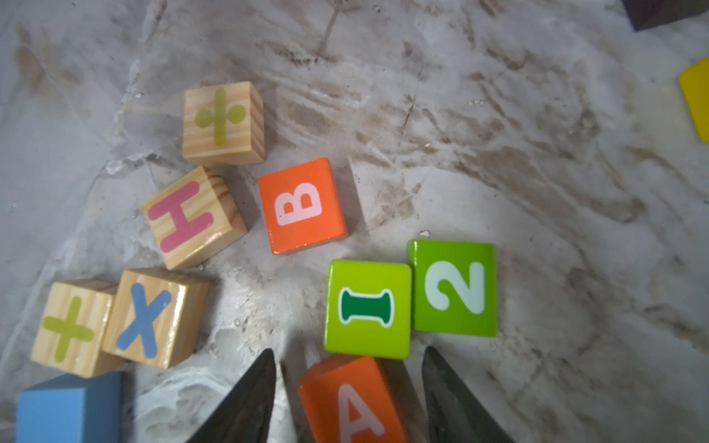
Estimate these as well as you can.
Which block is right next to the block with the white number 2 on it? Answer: the green block with a white I
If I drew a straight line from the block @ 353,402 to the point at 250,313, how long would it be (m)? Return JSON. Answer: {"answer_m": 0.053}
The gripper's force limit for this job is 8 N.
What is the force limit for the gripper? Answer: 8 N
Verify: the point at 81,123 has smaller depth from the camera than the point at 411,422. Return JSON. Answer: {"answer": false}
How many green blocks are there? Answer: There are two green blocks.
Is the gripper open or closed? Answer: The gripper is open.
